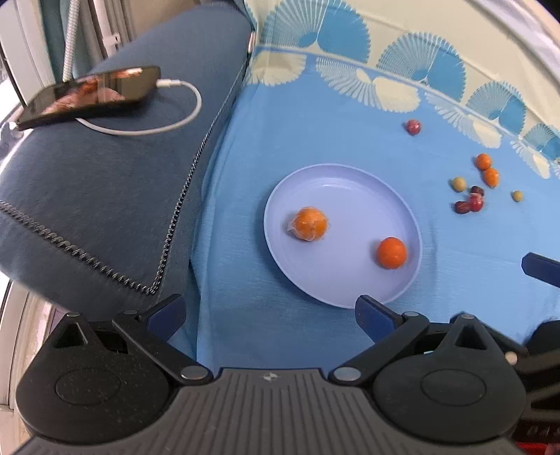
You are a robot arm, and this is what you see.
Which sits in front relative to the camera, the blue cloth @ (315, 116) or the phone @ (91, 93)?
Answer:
the phone
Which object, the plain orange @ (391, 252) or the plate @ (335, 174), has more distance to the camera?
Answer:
the plate
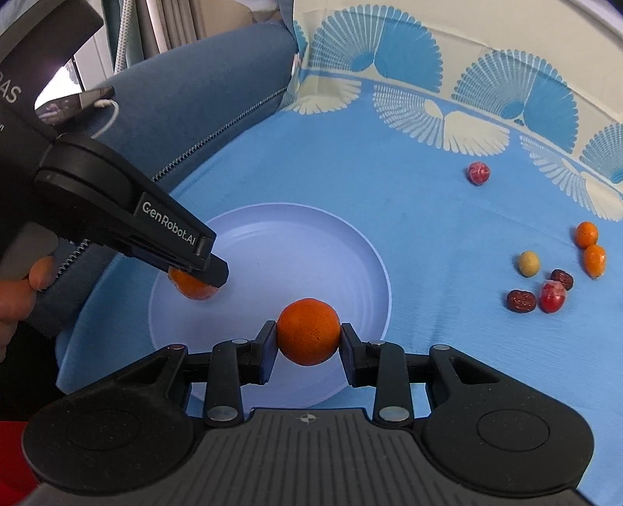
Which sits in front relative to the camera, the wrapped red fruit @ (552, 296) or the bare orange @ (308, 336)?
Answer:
the bare orange
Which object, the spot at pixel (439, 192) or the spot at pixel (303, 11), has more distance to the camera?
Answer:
the spot at pixel (303, 11)
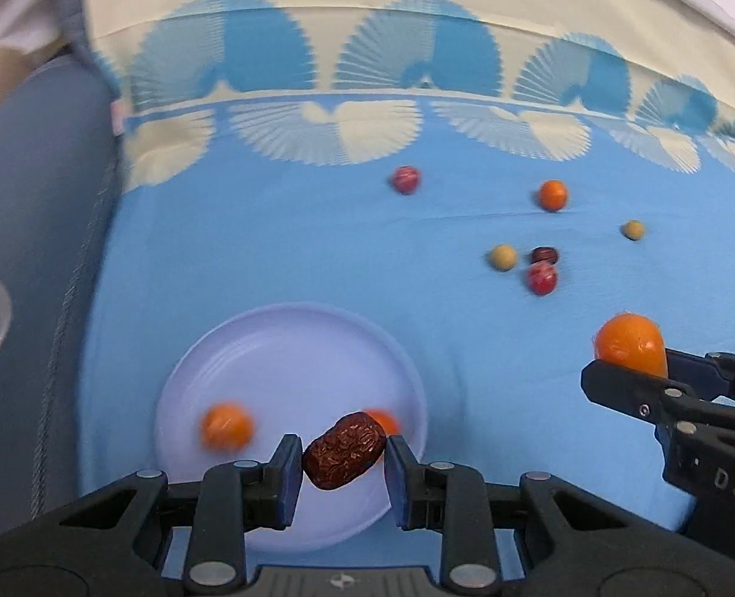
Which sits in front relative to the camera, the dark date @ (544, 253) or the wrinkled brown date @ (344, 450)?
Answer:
the wrinkled brown date
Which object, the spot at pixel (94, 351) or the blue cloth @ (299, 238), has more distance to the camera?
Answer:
the blue cloth @ (299, 238)
